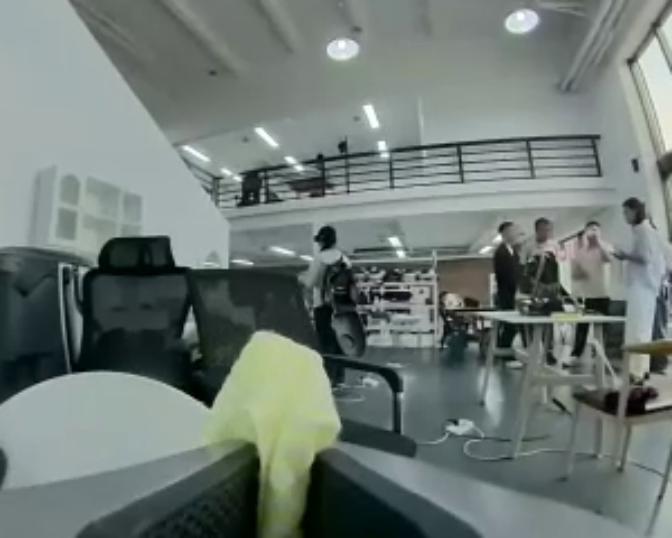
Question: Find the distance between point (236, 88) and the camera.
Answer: 6.3 metres

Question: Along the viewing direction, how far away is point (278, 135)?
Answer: 6.8 metres

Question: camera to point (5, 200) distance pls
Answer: 1.7 metres

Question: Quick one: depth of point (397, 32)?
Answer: 5.5 metres

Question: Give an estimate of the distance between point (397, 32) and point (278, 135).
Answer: 3.1 metres

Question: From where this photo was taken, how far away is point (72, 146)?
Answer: 2.2 metres

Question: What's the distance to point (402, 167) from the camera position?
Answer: 6.1 metres

